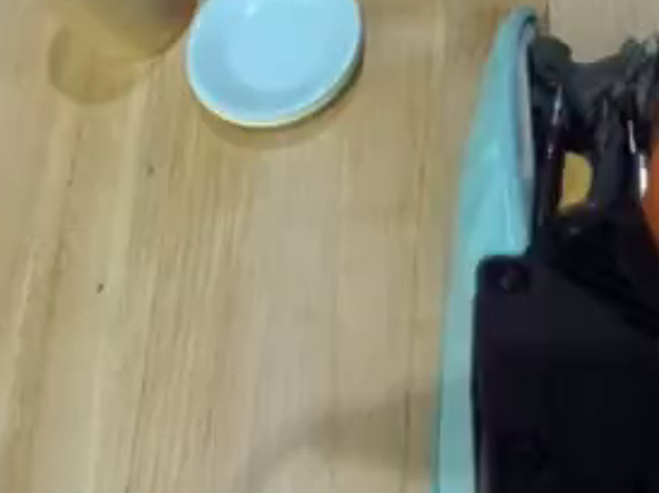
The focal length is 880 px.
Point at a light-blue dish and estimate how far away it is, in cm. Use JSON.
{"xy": [272, 49], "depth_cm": 38.5}
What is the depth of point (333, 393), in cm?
33.1
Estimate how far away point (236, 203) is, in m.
0.368
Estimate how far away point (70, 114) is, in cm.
39.9
